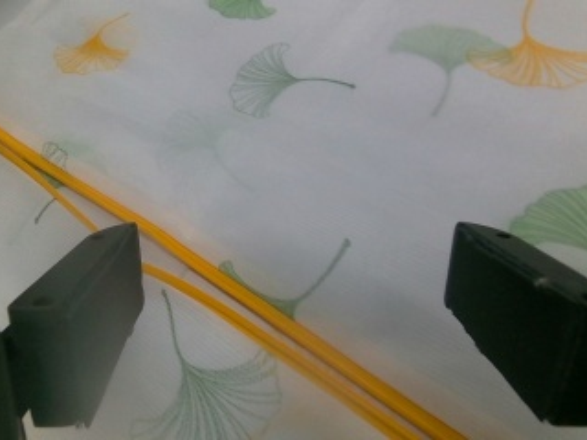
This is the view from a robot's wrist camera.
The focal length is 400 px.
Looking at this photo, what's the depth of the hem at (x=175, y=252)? 0.161 m
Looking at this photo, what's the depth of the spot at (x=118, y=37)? 0.237 m
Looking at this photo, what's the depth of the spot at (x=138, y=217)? 0.170 m
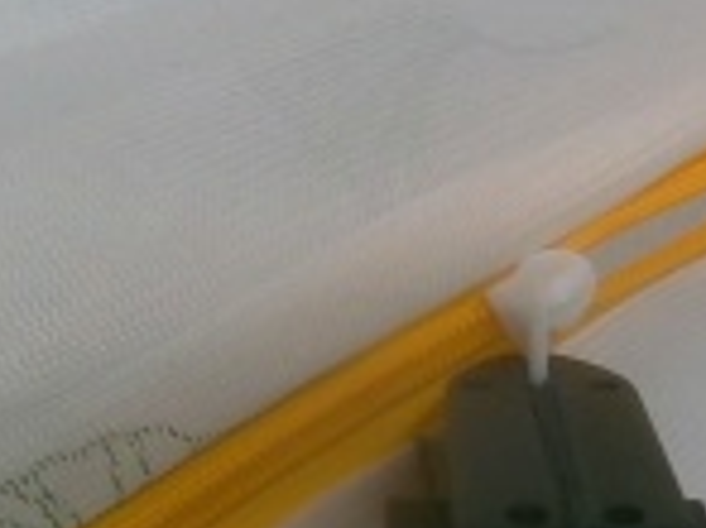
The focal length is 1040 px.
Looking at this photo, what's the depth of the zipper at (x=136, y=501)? 0.100 m
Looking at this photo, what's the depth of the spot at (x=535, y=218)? 0.130 m
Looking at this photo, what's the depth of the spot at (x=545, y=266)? 0.122 m
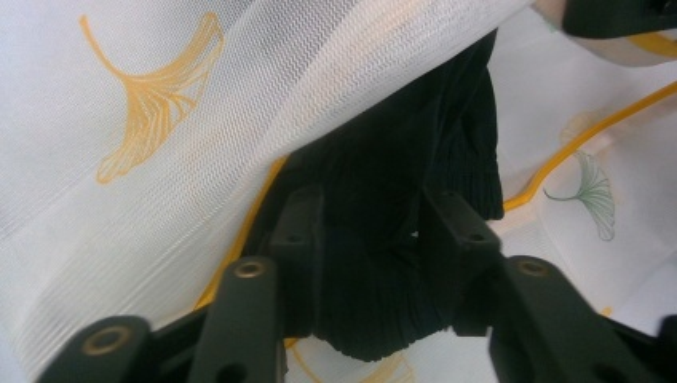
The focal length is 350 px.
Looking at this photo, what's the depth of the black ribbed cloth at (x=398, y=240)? 0.127 m
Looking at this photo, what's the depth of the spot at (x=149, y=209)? 0.129 m
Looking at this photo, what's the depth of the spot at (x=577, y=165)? 0.204 m
